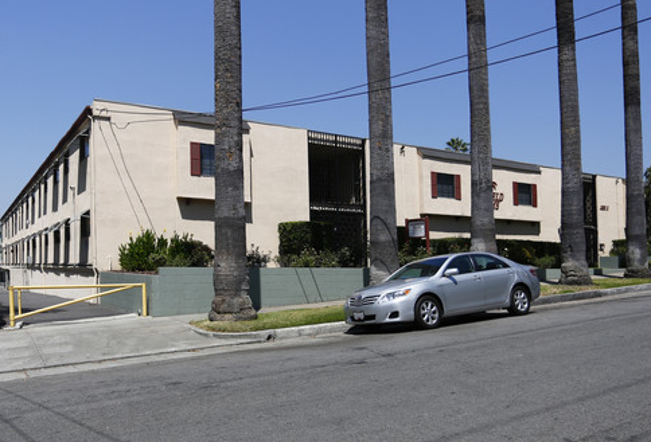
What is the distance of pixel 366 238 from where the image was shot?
2650 cm

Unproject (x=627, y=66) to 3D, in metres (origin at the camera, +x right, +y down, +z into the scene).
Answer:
(11.05, -5.66, 22.24)

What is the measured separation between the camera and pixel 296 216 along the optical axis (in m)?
24.4

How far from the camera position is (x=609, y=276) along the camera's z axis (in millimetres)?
24189

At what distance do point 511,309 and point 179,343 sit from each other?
7095 mm

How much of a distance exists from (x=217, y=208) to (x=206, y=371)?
5.52 m

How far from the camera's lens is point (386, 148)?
1521 centimetres

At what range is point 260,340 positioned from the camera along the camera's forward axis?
38.9 feet

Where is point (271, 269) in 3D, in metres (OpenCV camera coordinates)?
(-1.58, 1.40, 17.51)

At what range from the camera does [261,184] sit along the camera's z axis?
23595 mm

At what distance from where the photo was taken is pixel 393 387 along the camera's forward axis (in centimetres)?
674

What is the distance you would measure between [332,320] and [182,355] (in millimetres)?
3635

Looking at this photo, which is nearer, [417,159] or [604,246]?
[417,159]

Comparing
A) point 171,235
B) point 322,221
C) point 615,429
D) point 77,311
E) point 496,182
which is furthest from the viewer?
point 496,182

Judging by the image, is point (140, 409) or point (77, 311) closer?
point (140, 409)

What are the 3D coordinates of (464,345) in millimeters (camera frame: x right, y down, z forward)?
(2134, 1919, 9293)

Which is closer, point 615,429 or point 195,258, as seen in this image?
point 615,429

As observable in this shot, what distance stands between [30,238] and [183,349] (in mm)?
30762

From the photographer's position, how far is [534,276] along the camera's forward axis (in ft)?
46.5

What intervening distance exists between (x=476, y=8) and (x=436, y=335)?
36.6 feet

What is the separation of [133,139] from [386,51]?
9.96 meters

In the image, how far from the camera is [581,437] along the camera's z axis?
191 inches

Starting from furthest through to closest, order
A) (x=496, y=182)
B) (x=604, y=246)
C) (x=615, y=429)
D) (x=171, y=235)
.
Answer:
(x=604, y=246) > (x=496, y=182) > (x=171, y=235) > (x=615, y=429)
